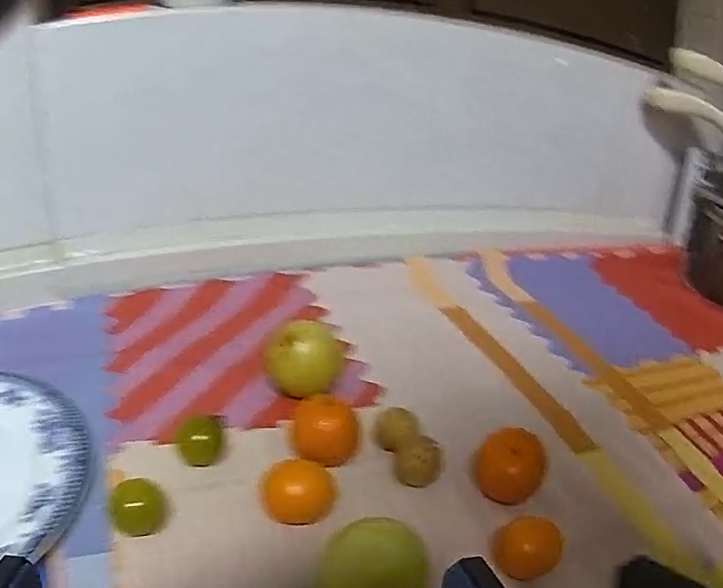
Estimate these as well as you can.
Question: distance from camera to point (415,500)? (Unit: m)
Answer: Roughly 0.298 m from the viewpoint.

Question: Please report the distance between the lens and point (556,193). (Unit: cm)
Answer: Maybe 61.7 cm.

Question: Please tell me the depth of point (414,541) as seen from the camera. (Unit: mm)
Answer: Approximately 225 mm.

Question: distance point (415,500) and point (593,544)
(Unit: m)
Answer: Roughly 0.106 m in a straight line.

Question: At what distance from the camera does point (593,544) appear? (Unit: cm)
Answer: It's about 27.8 cm away.

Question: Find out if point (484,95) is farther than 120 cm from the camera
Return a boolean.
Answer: false

